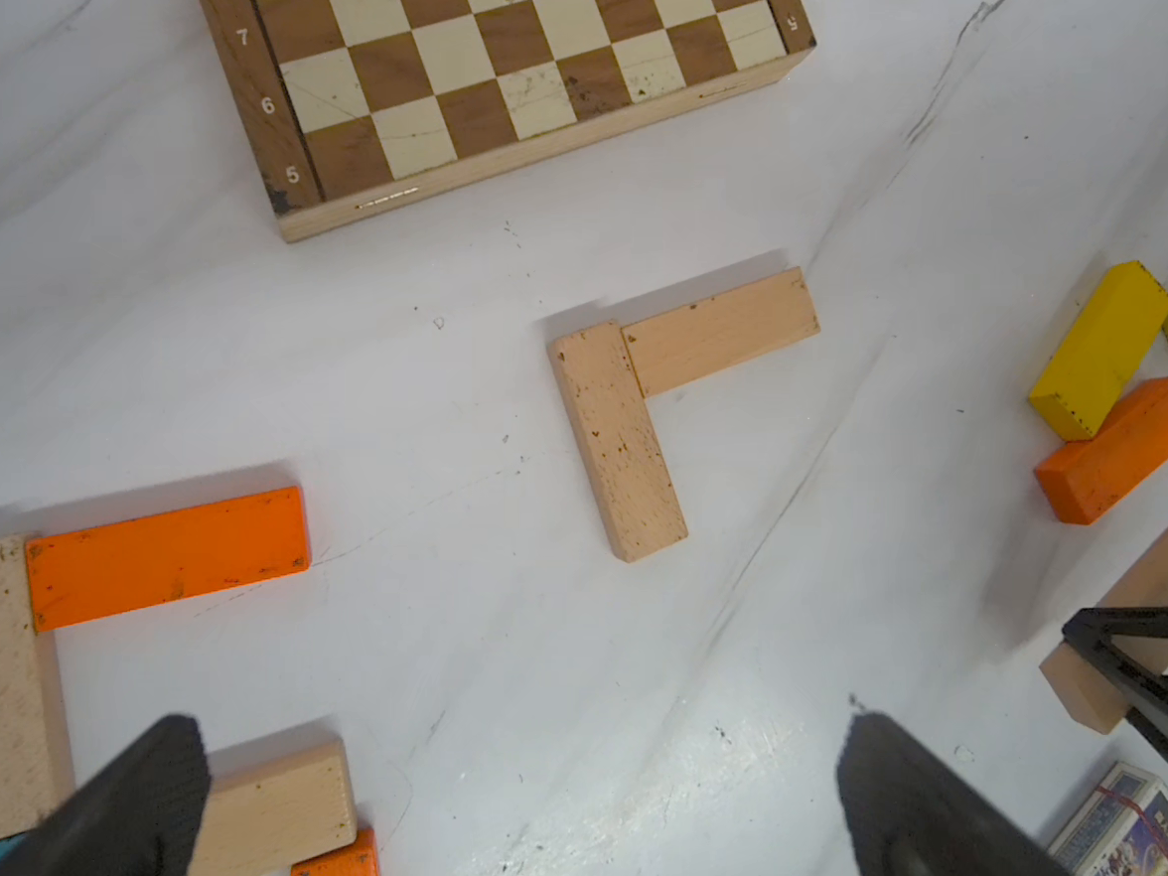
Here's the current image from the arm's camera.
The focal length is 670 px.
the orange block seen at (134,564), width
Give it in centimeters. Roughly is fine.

3 cm.

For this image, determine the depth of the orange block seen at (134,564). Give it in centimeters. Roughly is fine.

23 cm.

